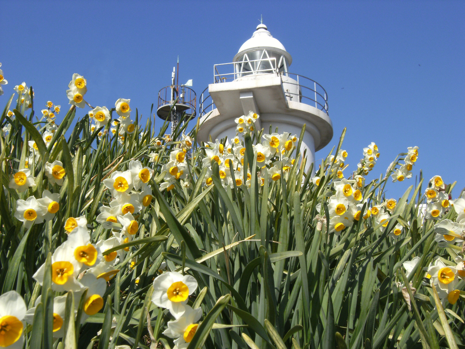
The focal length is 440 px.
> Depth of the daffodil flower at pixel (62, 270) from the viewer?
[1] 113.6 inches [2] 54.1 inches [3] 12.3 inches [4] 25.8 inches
3
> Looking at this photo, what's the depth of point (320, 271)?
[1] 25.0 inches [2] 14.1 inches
2
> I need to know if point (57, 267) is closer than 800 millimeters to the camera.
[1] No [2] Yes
2
